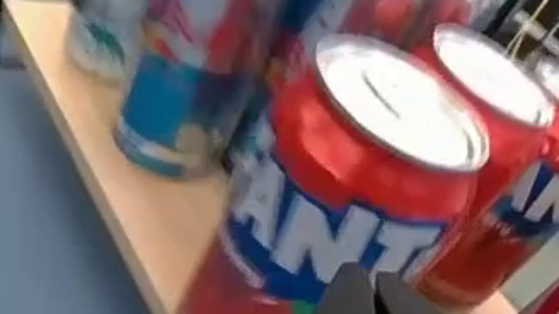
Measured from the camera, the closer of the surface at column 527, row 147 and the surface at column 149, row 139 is the surface at column 527, row 147.
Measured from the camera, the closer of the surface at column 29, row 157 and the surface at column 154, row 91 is the surface at column 154, row 91.
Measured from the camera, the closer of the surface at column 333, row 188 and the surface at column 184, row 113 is the surface at column 333, row 188.
